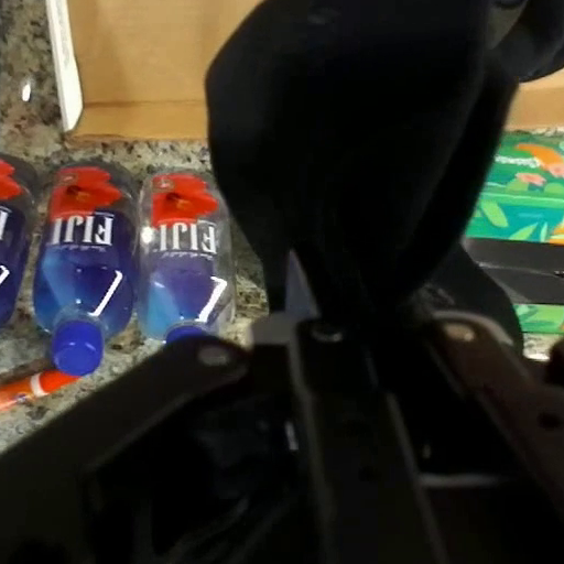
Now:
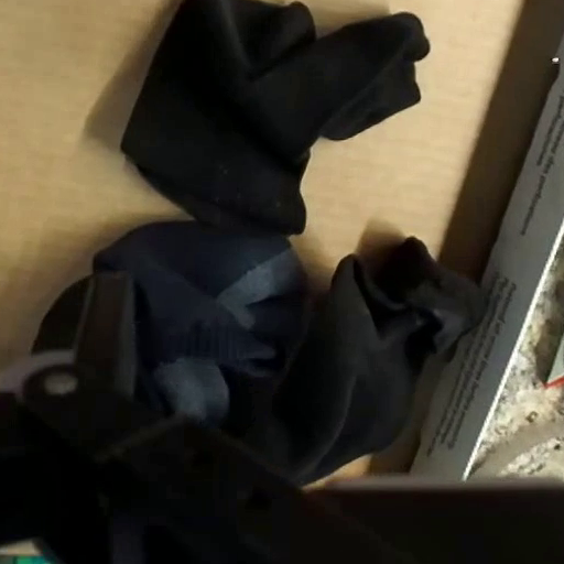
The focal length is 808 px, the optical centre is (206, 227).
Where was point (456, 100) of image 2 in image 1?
out of view
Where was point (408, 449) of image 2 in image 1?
out of view
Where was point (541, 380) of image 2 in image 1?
out of view
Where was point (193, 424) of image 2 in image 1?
on the gripper
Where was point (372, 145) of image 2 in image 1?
out of view
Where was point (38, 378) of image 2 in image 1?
on the gripper
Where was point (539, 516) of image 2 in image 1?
on the gripper
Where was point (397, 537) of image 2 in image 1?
on the gripper
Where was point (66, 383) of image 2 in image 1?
on the gripper
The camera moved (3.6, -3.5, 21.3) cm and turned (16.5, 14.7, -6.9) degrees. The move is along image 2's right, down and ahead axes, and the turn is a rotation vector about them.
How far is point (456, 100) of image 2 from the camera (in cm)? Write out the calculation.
Same point in image 1: out of view, so can't triangulate
Depth by eye ~ 34.6 cm
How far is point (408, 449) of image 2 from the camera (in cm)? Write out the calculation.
Same point in image 1: out of view, so can't triangulate
Depth by eye ~ 40.5 cm
